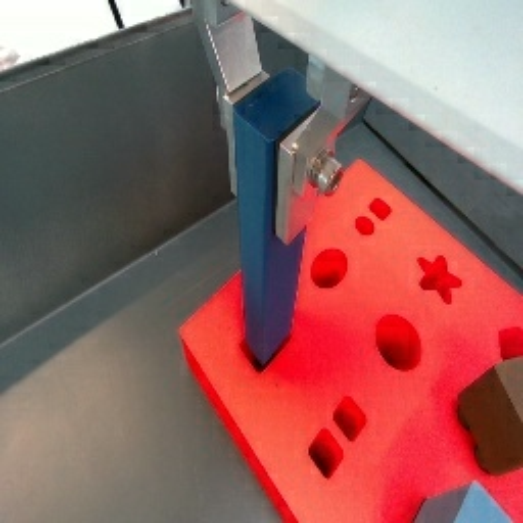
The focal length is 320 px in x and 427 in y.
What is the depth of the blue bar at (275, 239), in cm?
17.0
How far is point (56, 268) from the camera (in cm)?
28.1
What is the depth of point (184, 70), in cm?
27.3
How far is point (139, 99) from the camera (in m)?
0.261
